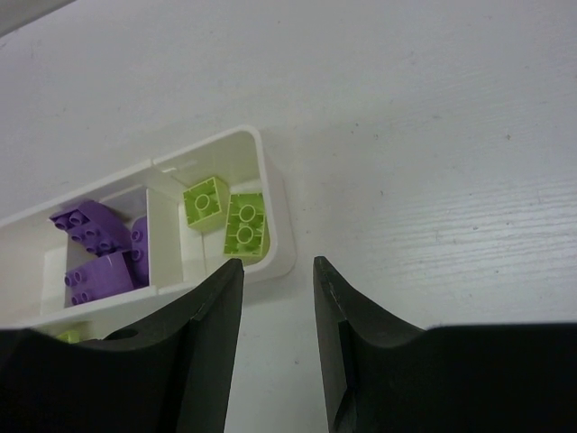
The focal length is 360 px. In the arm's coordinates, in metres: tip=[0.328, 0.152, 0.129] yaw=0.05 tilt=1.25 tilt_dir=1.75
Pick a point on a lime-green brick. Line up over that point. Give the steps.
Lime-green brick: at (207, 198)
Going straight down, the gripper lands at: (342, 295)
Gap right in the image ≈ -0.091 m
Gap up in the image ≈ 0.076 m
Image right, in the arm's axes = (cos(yaw), sin(yaw)) = (cos(0.05), sin(0.05)) = (0.999, 0.050)
Image up, in the arm's axes = (-sin(yaw), cos(yaw)) = (-0.050, 0.999)
Move = gap right × image right + gap up × image up = -0.091 × (0.999, 0.050) + 0.076 × (-0.050, 0.999) = (-0.095, 0.071) m
Target = tip + move = (0.328, 0.152) + (-0.095, 0.071) = (0.233, 0.223) m
Distance to move = √((-0.095)² + 0.071²) = 0.119 m
Lined up to begin with (within 0.02 m)? 0.119 ≥ 0.02, so no
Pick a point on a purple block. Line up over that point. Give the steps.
Purple block: at (91, 225)
Going straight down, the gripper lands at: (342, 295)
Gap right in the image ≈ -0.184 m
Gap up in the image ≈ 0.060 m
Image right, in the arm's axes = (cos(yaw), sin(yaw)) = (cos(0.05), sin(0.05)) = (0.999, 0.050)
Image up, in the arm's axes = (-sin(yaw), cos(yaw)) = (-0.050, 0.999)
Move = gap right × image right + gap up × image up = -0.184 × (0.999, 0.050) + 0.060 × (-0.050, 0.999) = (-0.187, 0.051) m
Target = tip + move = (0.328, 0.152) + (-0.187, 0.051) = (0.141, 0.203) m
Distance to move = √((-0.187)² + 0.051²) = 0.194 m
Lined up to begin with (within 0.02 m)? 0.194 ≥ 0.02, so no
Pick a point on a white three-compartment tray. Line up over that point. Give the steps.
White three-compartment tray: at (39, 252)
Going straight down, the gripper lands at: (342, 295)
Gap right in the image ≈ -0.299 m
Gap up in the image ≈ 0.059 m
Image right, in the arm's axes = (cos(yaw), sin(yaw)) = (cos(0.05), sin(0.05)) = (0.999, 0.050)
Image up, in the arm's axes = (-sin(yaw), cos(yaw)) = (-0.050, 0.999)
Move = gap right × image right + gap up × image up = -0.299 × (0.999, 0.050) + 0.059 × (-0.050, 0.999) = (-0.302, 0.044) m
Target = tip + move = (0.328, 0.152) + (-0.302, 0.044) = (0.026, 0.196) m
Distance to move = √((-0.302)² + 0.044²) = 0.305 m
Lined up to begin with (within 0.02 m)? 0.305 ≥ 0.02, so no
